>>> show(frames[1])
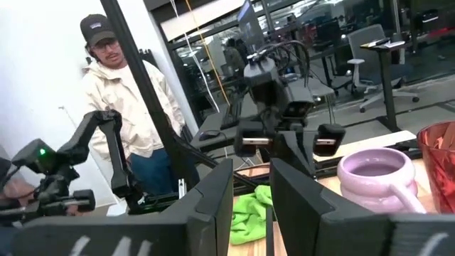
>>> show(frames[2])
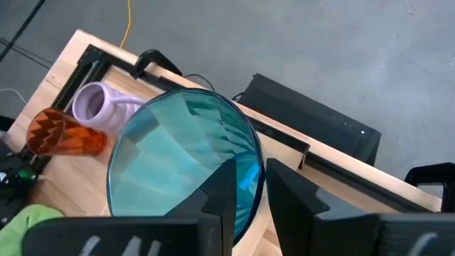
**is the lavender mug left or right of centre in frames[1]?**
Right

